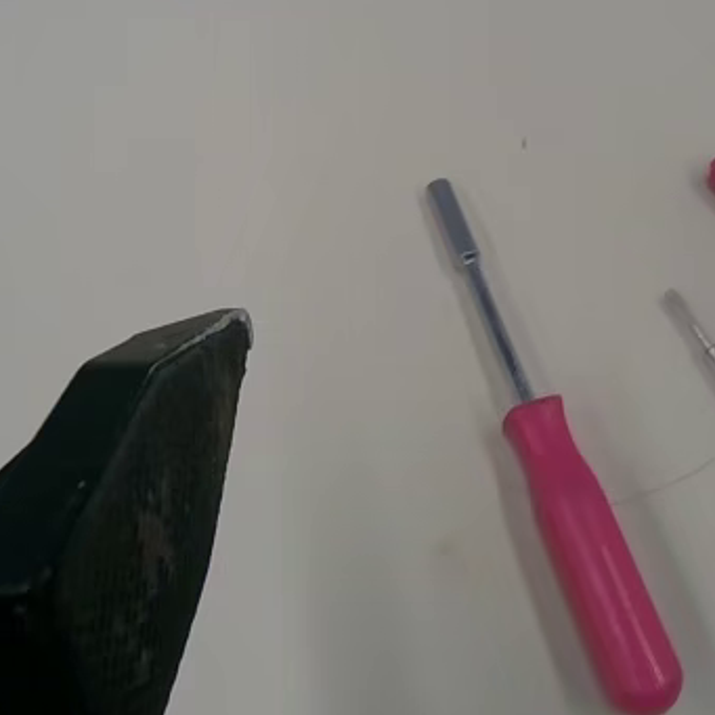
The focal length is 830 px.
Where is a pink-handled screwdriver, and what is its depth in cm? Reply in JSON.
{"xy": [634, 657], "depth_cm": 20.6}
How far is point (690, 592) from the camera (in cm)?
23.8
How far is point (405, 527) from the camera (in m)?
0.239
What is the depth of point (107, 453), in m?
0.064
